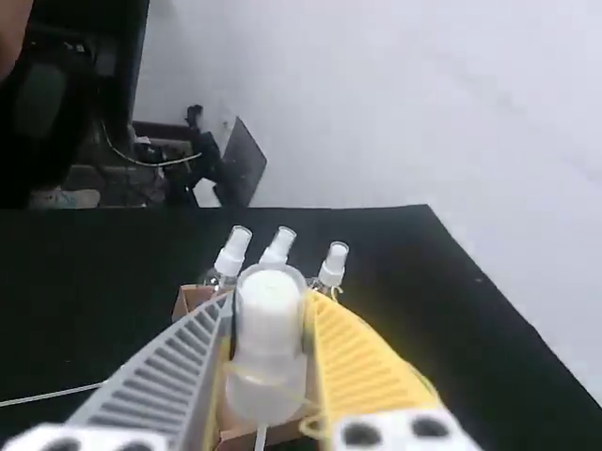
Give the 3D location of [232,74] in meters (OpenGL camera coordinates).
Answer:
(-0.208, 0.526, -1.563)

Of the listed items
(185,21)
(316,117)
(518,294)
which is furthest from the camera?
(185,21)

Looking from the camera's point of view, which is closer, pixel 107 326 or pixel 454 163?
pixel 107 326

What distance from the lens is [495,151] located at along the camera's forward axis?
74.5cm

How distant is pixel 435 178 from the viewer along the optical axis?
85.1cm

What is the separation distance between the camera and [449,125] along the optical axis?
817 mm

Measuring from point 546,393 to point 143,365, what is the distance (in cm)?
66.5

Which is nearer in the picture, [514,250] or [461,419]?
[461,419]

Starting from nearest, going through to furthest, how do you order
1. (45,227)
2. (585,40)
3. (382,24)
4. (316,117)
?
1. (45,227)
2. (585,40)
3. (382,24)
4. (316,117)

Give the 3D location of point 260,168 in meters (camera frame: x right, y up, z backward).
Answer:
(-0.101, 0.170, -1.446)

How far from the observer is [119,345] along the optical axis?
417mm

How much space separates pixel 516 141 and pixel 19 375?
747 millimetres

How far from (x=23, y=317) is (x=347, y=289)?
1.266 feet

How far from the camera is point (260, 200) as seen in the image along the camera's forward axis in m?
1.45

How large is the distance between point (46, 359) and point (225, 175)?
4.351 ft

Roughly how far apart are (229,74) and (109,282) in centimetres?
126.4

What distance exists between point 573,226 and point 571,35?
0.28m

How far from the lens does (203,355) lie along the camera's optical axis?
0.10 m

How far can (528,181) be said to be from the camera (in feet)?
2.30

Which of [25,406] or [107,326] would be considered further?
[107,326]

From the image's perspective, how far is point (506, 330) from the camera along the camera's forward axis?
0.66 meters

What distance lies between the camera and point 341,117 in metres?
1.07

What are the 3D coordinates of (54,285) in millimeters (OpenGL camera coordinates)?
(-240, -68, -438)
